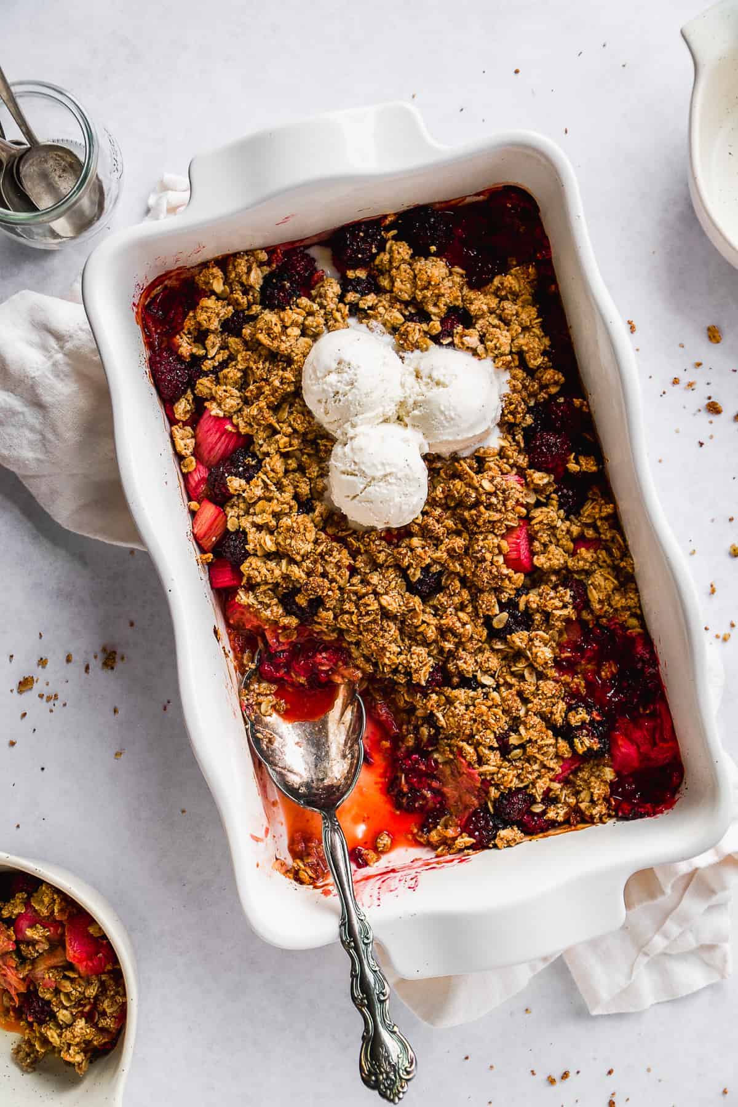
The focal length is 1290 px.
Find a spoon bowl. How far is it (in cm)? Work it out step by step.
Position in the image: (314, 752)
Opposite edges: (269, 774), (364, 725)
Span in the image = √((364 - 269)² + (774 - 725)²) = 107 px
Physical span ≈ 5.3 cm
Depth = focal length · physical span / span in the image = 1290 · 5.3 / 107 = 63.9 cm
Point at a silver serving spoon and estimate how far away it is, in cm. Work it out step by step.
Position in the image: (325, 791)
Opposite edges: (258, 658), (397, 1099)
Span in the image = √((397 - 258)² + (1099 - 658)²) = 462 px
Physical span ≈ 22.8 cm
Depth = focal length · physical span / span in the image = 1290 · 22.8 / 462 = 63.7 cm
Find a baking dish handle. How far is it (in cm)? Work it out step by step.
Position in the image: (308, 157)
Opposite edges: (190, 186), (423, 126)
Span in the image = √((423 - 190)² + (186 - 126)²) = 241 px
Physical span ≈ 10.7 cm
Depth = focal length · physical span / span in the image = 1290 · 10.7 / 241 = 57.3 cm
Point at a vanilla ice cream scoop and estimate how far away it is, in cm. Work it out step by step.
Position in the image: (452, 398)
Opposite edges: (440, 347), (465, 449)
Span in the image = √((465 - 440)² + (449 - 347)²) = 105 px
Physical span ≈ 4.9 cm
Depth = focal length · physical span / span in the image = 1290 · 4.9 / 105 = 60.2 cm
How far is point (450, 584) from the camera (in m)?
0.619
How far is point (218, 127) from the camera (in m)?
0.671
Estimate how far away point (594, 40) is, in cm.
67.3
